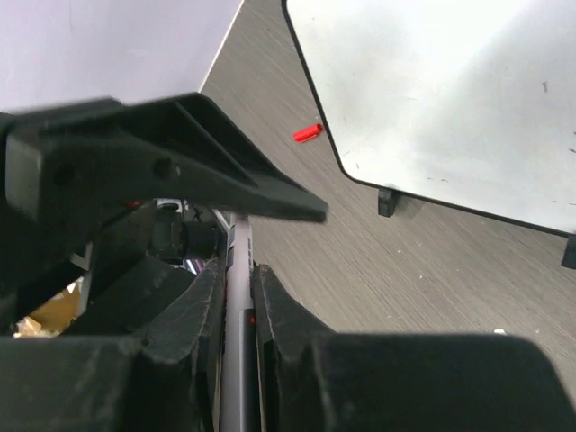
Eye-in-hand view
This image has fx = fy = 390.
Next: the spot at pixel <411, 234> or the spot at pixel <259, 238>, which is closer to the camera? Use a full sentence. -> From the camera's viewpoint, the closer of the spot at pixel <411, 234> and the spot at pixel <259, 238> is the spot at pixel <411, 234>.
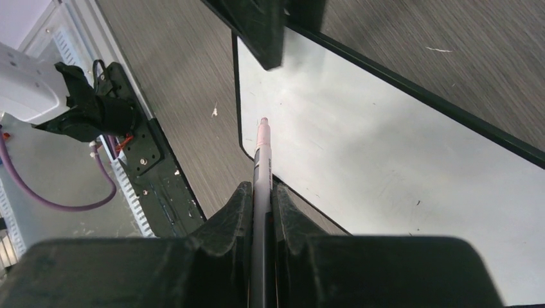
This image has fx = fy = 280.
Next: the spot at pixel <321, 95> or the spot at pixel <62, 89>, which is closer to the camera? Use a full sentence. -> From the camera's viewpoint, the closer of the spot at pixel <321, 95> and the spot at pixel <62, 89> is the spot at pixel <321, 95>.
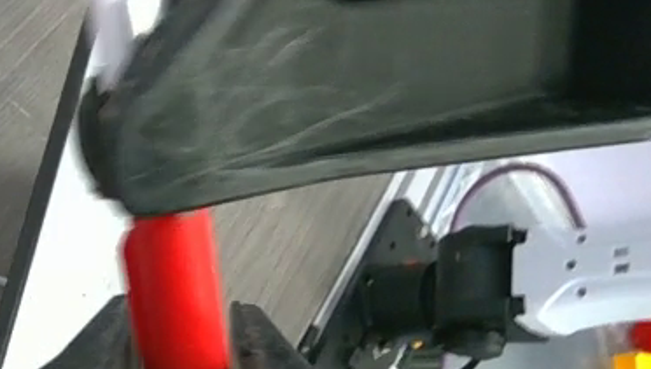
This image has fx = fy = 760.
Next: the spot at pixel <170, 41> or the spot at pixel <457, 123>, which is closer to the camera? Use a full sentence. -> From the camera's viewpoint, the closer of the spot at pixel <170, 41> and the spot at pixel <457, 123> is the spot at pixel <170, 41>.
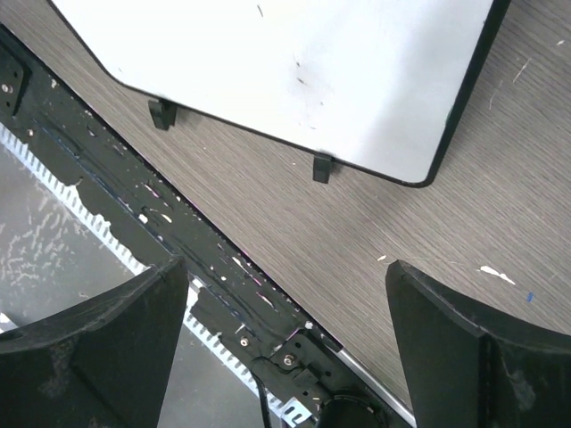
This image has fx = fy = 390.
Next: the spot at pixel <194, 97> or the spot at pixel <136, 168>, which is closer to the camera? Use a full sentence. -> From the camera's viewpoint, the closer of the spot at pixel <194, 97> and the spot at pixel <136, 168> is the spot at pixel <194, 97>.
